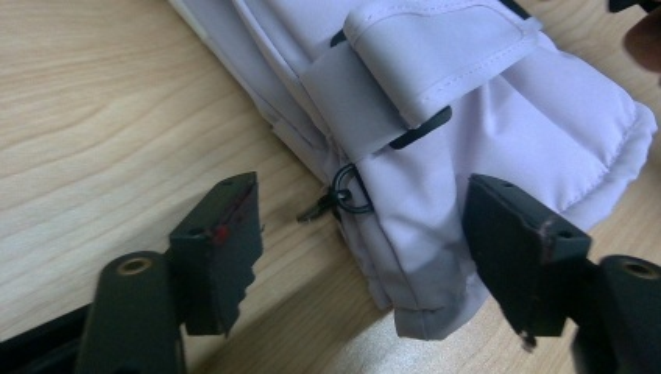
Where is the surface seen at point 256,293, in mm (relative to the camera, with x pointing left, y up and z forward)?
(23, -33, 105)

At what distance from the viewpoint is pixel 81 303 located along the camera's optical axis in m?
0.09

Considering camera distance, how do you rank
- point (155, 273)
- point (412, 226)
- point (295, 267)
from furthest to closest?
point (295, 267)
point (412, 226)
point (155, 273)

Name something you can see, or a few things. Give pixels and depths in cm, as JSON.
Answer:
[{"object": "glove", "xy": [468, 117], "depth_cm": 11.3}]

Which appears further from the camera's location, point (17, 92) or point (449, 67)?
point (17, 92)

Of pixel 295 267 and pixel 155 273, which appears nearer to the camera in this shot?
pixel 155 273

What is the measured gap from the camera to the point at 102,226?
0.10 metres

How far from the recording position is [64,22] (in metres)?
0.12

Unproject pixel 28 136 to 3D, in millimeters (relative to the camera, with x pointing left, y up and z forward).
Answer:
(93, 16, 103)

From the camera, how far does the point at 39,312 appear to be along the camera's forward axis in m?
0.09

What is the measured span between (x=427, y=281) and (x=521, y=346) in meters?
0.07

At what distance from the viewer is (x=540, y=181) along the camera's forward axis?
10.9 centimetres

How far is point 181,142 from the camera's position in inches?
4.59

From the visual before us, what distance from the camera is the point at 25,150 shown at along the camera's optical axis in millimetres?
101

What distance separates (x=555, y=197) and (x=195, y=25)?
14.0 cm

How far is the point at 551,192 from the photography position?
0.361 ft

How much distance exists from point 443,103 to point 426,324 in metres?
0.06

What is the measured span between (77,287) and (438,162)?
0.344 ft
